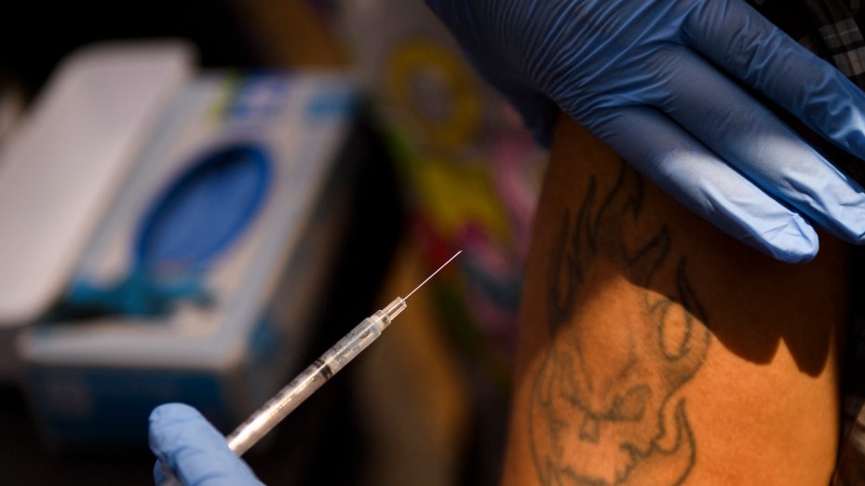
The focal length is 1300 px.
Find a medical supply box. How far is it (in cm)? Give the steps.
Pixel: (202, 262)
Edges: (71, 444), (333, 73)
Size in pixels = √((333 − 71)² + (444 − 73)²) = 454 px
True size ≈ 19.4 cm
Depth = focal length × true size / size in pixels = 1300 × 19.4 / 454 = 55.6 cm
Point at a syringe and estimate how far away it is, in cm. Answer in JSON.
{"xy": [265, 418], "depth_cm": 37.9}
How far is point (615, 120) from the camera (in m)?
0.365
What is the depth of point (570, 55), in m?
0.376
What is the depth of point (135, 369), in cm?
51.3
